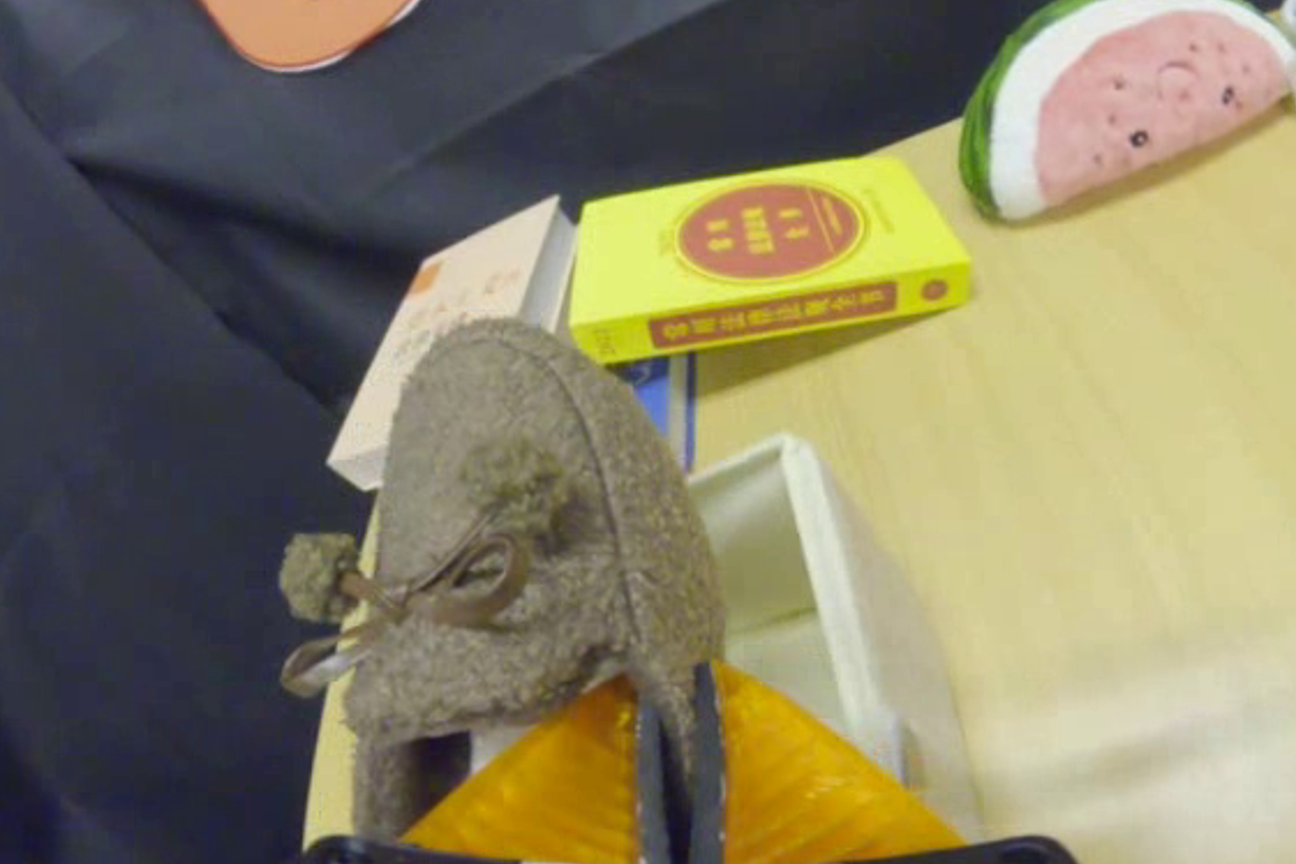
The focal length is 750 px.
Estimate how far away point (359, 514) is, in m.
0.97
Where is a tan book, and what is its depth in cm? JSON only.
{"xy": [497, 276], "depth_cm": 58.9}
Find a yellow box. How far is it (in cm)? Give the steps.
Location: (807, 246)
Endpoints: (571, 285), (947, 226)
Size in the image = sqrt((947 - 571)^2 + (285 - 226)^2) = 381 px
Real size ≈ 26.5 cm
Depth = focal length * real size / size in the image = 750 * 26.5 / 381 = 52.2 cm
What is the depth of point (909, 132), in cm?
77.2
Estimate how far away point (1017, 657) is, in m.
0.28
